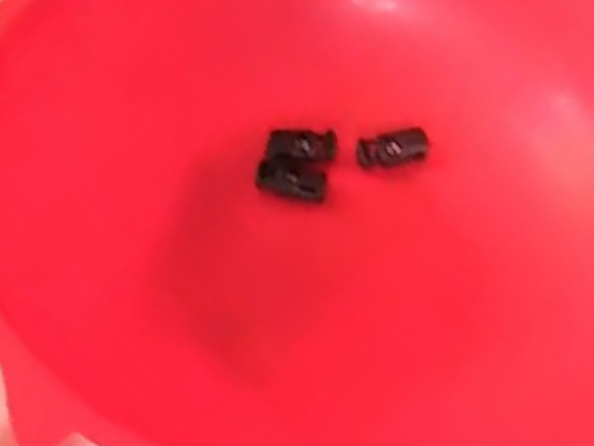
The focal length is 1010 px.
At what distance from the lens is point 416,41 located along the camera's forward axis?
345mm

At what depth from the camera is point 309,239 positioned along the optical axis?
1.204ft

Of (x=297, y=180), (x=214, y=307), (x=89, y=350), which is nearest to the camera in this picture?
(x=89, y=350)

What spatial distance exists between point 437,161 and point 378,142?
0.024m

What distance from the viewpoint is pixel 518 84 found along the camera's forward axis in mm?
329

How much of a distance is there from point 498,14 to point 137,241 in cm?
14.5

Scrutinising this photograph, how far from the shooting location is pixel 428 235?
372 millimetres

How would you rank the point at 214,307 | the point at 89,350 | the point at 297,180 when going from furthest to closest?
the point at 297,180, the point at 214,307, the point at 89,350

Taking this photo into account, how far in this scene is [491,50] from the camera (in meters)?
0.335

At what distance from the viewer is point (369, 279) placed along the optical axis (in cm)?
36.0

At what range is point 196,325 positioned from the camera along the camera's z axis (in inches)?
12.97

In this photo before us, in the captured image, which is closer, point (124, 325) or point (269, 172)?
point (124, 325)

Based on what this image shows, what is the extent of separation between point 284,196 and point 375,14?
0.075 m

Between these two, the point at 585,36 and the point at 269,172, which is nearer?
the point at 585,36

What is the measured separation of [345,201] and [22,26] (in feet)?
0.435

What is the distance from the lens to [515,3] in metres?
0.347

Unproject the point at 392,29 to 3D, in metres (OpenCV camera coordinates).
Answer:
(0.033, -0.067, 0.347)

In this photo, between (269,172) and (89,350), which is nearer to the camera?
(89,350)

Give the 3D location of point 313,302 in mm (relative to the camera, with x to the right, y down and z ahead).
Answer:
(6, 28, 350)

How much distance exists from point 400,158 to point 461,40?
0.213 feet

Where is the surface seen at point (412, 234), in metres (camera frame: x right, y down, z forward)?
(0.043, 0.004, 0.373)

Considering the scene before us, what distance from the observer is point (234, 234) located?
361 millimetres

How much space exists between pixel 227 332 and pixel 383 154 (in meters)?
0.103
